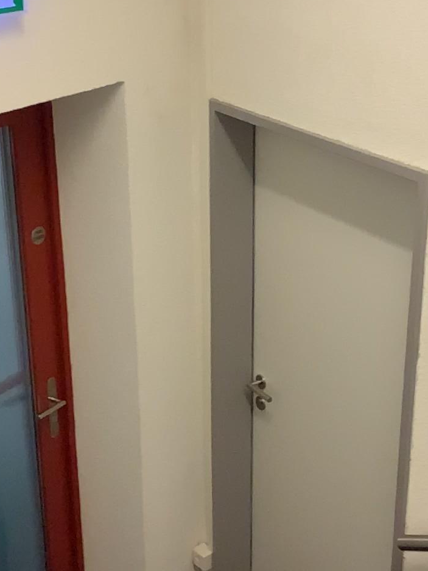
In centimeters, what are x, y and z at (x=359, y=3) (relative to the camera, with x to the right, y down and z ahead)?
(36, -69, 234)

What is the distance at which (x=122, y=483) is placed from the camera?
3.38 m

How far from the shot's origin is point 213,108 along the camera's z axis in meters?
3.07

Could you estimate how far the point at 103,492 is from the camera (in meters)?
3.45

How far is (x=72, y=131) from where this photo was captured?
3.03 metres

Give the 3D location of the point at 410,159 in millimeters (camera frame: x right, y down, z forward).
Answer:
(471, -304, 2308)

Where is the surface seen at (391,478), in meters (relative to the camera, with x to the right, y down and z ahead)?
(0.52, 0.56, 2.83)

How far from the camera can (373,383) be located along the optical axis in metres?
2.86

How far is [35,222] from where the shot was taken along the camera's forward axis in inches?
124

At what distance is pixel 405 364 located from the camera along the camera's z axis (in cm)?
267

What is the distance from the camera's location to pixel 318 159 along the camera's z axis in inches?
112

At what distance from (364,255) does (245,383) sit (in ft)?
2.99

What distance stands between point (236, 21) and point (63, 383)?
53.9 inches

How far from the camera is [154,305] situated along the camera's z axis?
3183 millimetres
